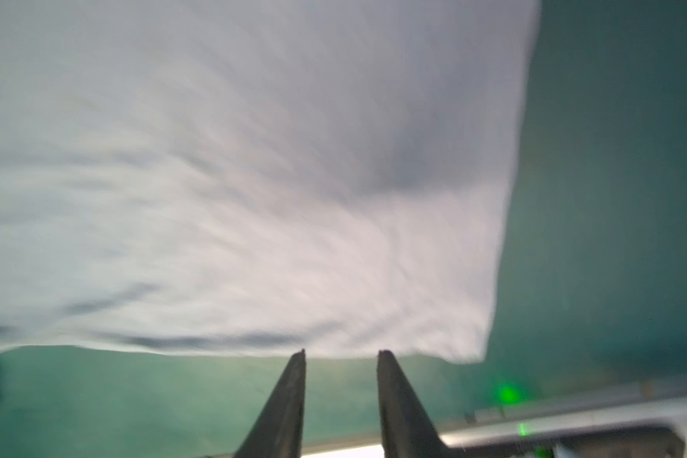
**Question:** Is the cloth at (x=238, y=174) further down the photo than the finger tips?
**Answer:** no

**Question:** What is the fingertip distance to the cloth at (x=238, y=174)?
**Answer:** 4.7 in

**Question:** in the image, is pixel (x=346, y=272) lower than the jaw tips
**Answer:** no

